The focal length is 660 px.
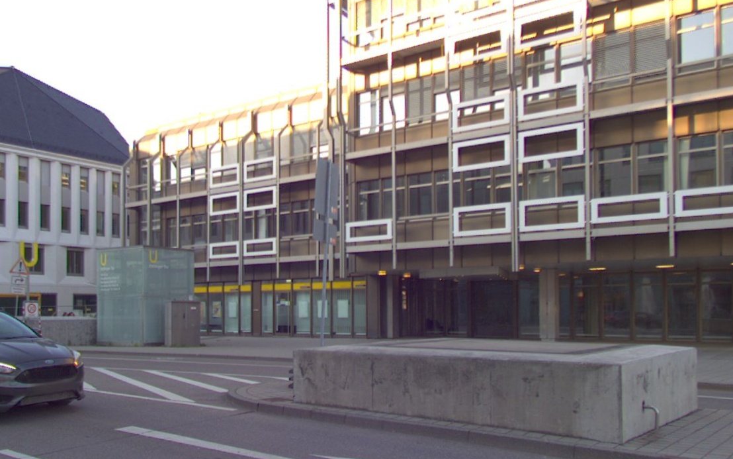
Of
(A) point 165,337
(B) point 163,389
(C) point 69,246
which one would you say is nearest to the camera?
(B) point 163,389

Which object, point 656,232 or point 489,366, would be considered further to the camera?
point 656,232

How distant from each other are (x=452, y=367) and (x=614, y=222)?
60.9ft

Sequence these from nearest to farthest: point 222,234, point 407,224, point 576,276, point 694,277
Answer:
point 407,224 < point 576,276 < point 694,277 < point 222,234

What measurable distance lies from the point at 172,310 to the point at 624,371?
22391 millimetres

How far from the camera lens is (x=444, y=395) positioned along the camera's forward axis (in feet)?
23.3

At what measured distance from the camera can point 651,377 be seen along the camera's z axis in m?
6.80

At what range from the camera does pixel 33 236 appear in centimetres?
4555

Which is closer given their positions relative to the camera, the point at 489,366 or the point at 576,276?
the point at 489,366

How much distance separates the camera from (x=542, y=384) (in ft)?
21.5

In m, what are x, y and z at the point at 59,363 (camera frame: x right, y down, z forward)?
(-4.05, 1.71, 8.20)

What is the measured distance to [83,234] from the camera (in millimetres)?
59685

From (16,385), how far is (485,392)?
540 cm

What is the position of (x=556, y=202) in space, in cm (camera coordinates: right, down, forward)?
(664, -87, 2483)

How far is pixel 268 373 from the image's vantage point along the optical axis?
15.1 metres

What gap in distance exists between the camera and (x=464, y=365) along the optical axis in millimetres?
7005

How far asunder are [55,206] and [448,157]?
3328 centimetres

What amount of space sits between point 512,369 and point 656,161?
2384cm

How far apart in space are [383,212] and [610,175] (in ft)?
32.3

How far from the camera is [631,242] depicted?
24.5 m

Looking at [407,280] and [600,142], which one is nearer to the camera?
[600,142]

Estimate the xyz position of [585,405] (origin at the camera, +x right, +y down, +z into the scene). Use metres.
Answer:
(2.02, 1.59, 6.36)

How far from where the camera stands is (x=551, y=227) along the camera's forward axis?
24784mm
